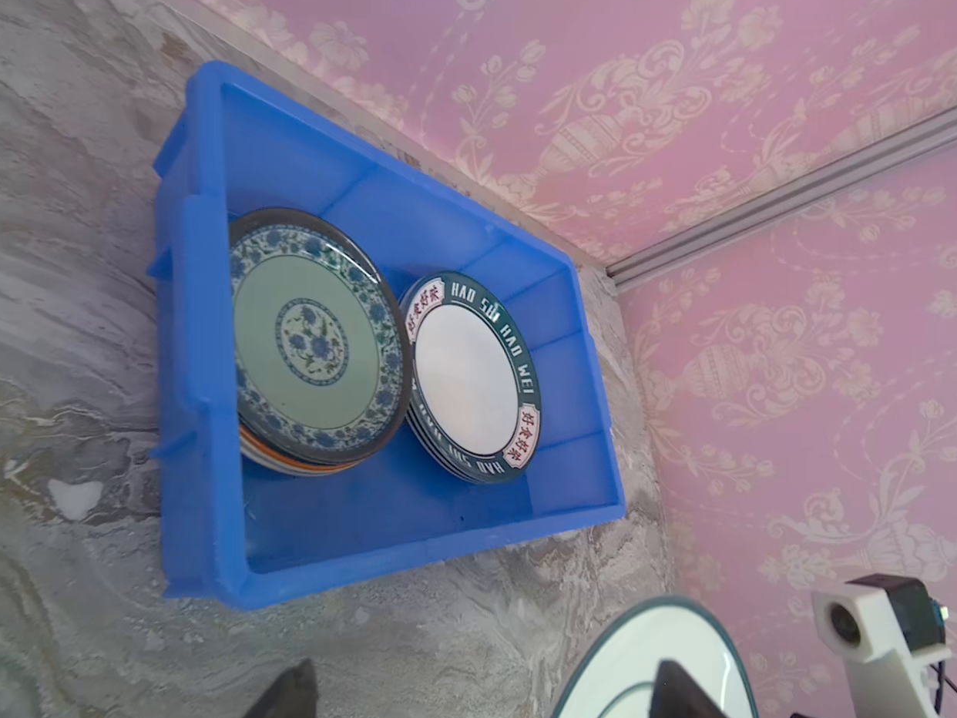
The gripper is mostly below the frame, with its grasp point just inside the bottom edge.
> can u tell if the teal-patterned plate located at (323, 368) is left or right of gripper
Left.
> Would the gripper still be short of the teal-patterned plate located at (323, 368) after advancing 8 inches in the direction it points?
Yes.
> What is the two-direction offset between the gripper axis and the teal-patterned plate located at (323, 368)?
3.9 inches to the left; 1.8 inches down.
